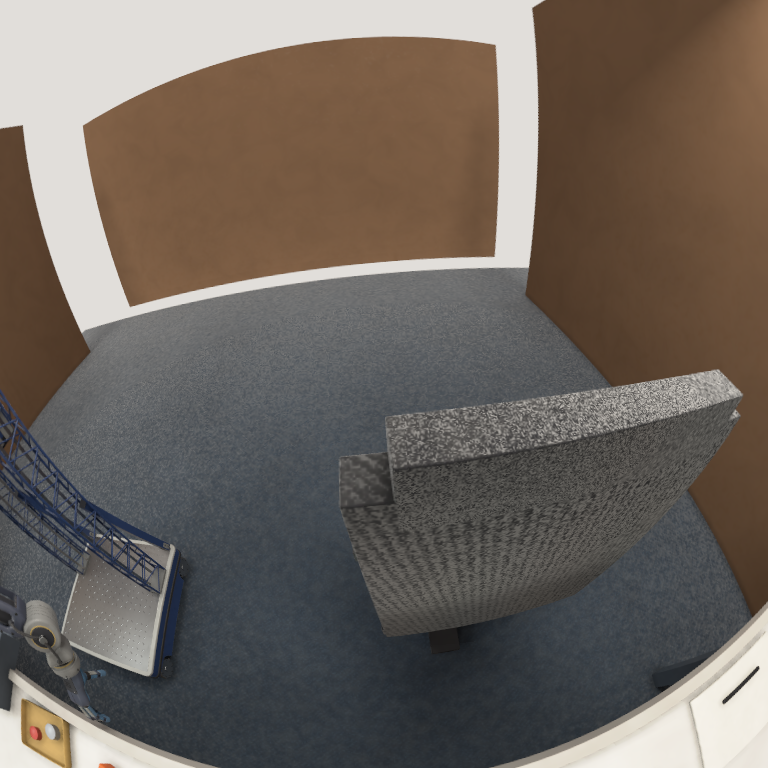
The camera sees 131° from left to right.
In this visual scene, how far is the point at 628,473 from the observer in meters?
0.257

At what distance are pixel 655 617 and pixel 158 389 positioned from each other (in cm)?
355.6

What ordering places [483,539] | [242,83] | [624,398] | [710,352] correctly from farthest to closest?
[242,83] → [710,352] → [483,539] → [624,398]

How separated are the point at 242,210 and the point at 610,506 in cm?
462.2

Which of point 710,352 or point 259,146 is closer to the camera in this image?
point 710,352

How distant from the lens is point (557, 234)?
2.450 m

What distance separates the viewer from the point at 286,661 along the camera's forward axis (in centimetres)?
93.6

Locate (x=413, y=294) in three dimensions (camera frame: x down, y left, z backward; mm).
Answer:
(-931, -307, -3392)

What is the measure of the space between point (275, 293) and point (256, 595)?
332.0 cm

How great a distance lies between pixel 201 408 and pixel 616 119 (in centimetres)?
349.2

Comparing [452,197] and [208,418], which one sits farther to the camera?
[452,197]

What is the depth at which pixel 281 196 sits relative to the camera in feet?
11.925

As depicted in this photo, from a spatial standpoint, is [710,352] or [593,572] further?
[710,352]

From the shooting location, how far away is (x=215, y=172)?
3.288 meters

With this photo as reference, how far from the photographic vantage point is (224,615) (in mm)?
1070

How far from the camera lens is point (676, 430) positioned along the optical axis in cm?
22.7

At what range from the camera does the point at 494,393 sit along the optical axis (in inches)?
82.51

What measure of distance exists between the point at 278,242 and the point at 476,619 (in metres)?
4.466

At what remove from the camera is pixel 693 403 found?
0.221 meters

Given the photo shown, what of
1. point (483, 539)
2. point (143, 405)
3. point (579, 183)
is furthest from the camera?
point (143, 405)

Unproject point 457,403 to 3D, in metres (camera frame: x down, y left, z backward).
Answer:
(0.121, -0.457, -2.046)

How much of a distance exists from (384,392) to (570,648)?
1781mm

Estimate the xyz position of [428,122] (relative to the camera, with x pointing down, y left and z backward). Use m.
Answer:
(-3.191, -0.543, -3.196)
